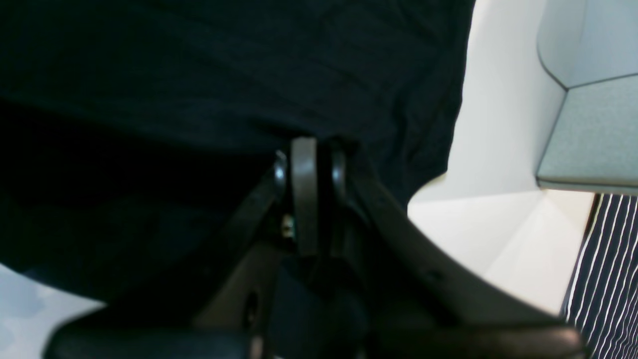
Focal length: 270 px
**Question:** Figure out the depth difference between point (590, 263) and the closer point (617, 146)
Roughly is fine. Reply in plain English.
**Answer:** About 3 inches.

**Question:** How long would a straight line from point (470, 67) to point (617, 146) be? Roughly is fine. Reply in plain English.
**Answer:** My estimate is 6 inches.

**Question:** Estimate the distance from the camera to point (352, 97). Roughly is fine. Reply in plain English.
**Answer:** It's roughly 8 inches from the lens.

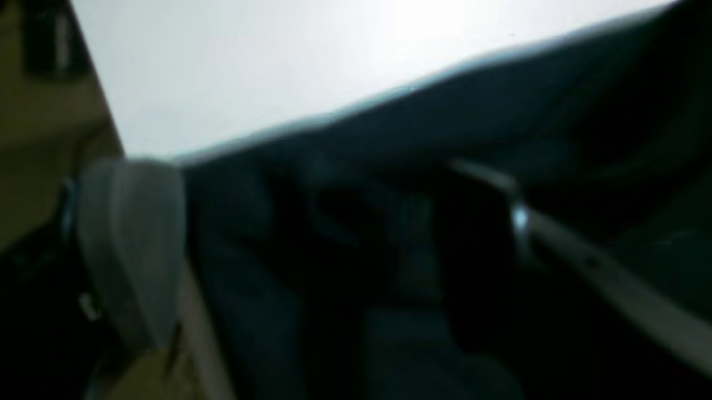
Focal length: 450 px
**Question:** Figure out the depth difference between point (10, 106) and the closer point (406, 109)
Roughly is fine. Reply in plain English.
**Answer:** About 23 inches.

**Question:** How long would a straight line from point (100, 42) to point (500, 116) be? Roughly is fine. Reply in plain English.
**Answer:** My estimate is 7 inches.

**Question:** Estimate the distance from the camera to point (100, 42). Roughly is fine. Reply in plain English.
**Answer:** It's roughly 7 inches from the lens.

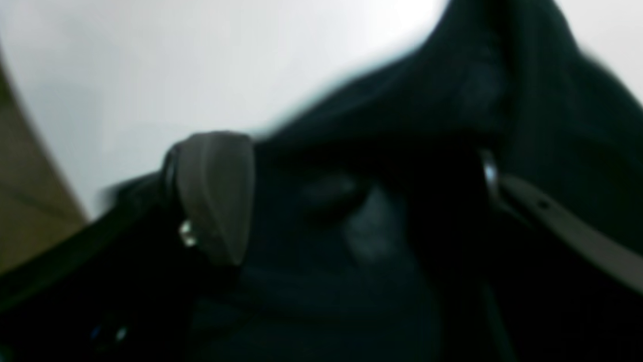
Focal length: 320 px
**Question:** How long would a straight line from point (23, 160) to point (2, 114) be? Roughly is fine. Reply in plain English.
**Answer:** My estimate is 6 inches.

**Question:** Estimate the distance from the camera to point (23, 160). Roughly is fine. Reply in plain English.
**Answer:** It's roughly 37 inches from the lens.

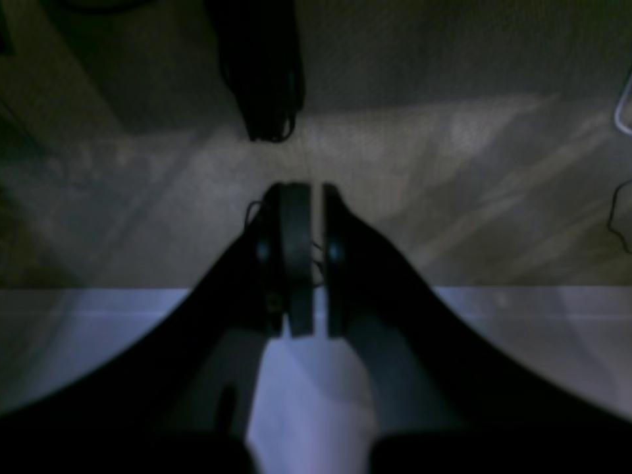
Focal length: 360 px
**Question:** How long would a straight line from point (27, 323) to point (81, 306) be? Roughly is fine. Reply in plain English.
**Answer:** My estimate is 7 inches.

**Question:** Estimate the distance from the camera to point (199, 161). Roughly is fine. Reply in plain English.
**Answer:** It's roughly 31 inches from the lens.

